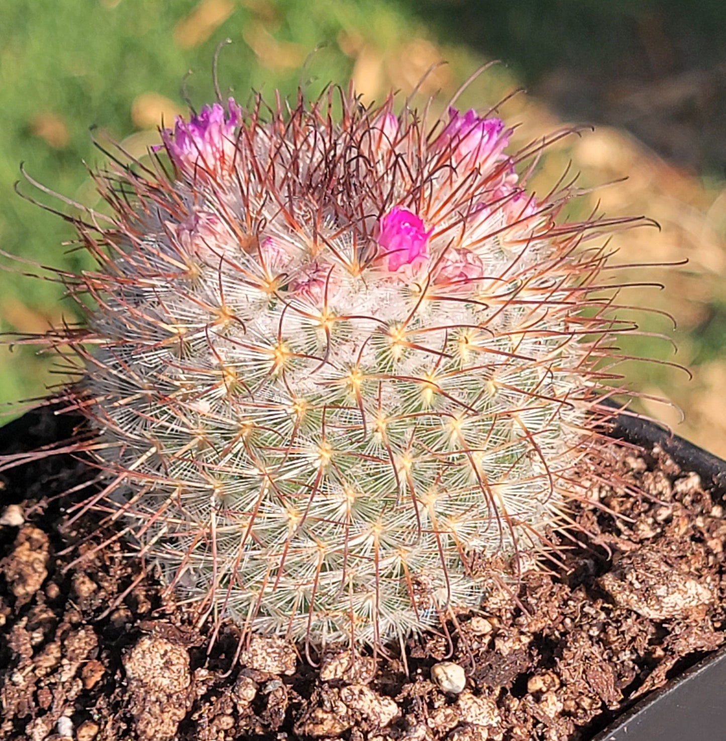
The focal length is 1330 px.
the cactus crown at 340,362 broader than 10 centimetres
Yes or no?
No

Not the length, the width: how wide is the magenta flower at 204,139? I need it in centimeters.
1.1

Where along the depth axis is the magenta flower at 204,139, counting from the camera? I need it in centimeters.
17.8

